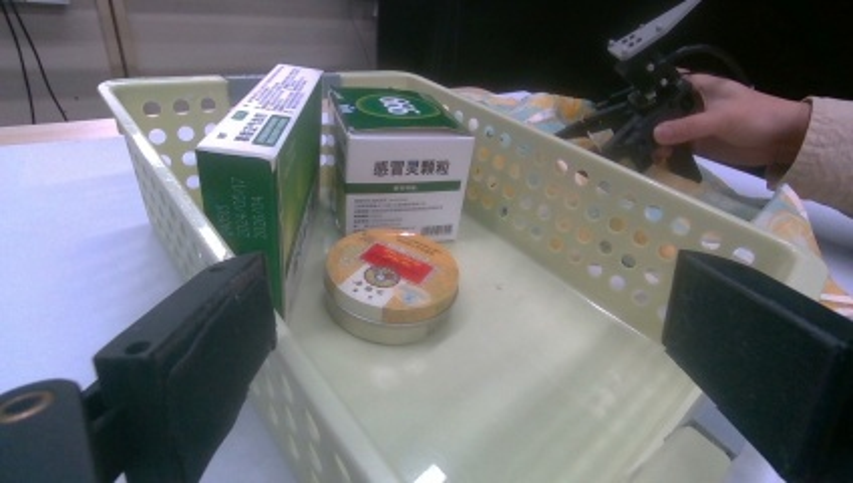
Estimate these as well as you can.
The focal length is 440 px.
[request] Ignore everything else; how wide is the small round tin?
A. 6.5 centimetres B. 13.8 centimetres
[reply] A. 6.5 centimetres
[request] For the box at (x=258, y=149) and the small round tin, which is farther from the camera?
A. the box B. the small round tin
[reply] B. the small round tin
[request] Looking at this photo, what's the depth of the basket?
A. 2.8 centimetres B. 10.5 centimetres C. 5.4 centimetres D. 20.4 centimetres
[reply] D. 20.4 centimetres
